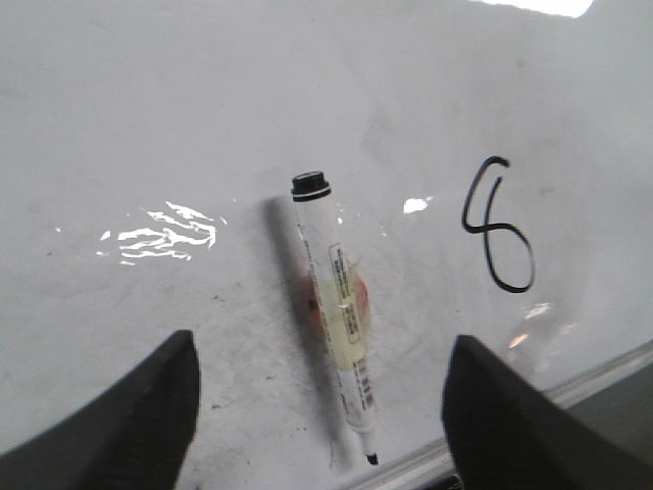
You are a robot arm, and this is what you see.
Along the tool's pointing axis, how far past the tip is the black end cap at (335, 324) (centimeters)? Around 8.6 cm forward.
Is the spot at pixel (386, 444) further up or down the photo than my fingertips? The spot at pixel (386, 444) is further down in the photo.
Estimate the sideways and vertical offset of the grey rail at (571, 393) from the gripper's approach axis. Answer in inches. To line the gripper up with the grey rail at (571, 393) in its own frame, it should move 6.8 in to the right and 6.3 in down.
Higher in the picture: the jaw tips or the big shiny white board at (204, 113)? In the picture, the big shiny white board at (204, 113) appears higher than the jaw tips.
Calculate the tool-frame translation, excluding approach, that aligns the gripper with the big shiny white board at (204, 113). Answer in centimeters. It's 4.6 cm to the left and 4.4 cm up.
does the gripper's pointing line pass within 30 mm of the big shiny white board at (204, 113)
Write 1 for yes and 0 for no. 0
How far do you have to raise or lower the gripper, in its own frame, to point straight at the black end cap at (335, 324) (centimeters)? The TCP, moving up or down in the tool frame to center on the black end cap at (335, 324), needs to go 4.2 cm down.
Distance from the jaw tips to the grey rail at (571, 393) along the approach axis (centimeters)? About 18.9 cm along the axis.
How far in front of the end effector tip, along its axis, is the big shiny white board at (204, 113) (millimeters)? Roughly 100 mm.
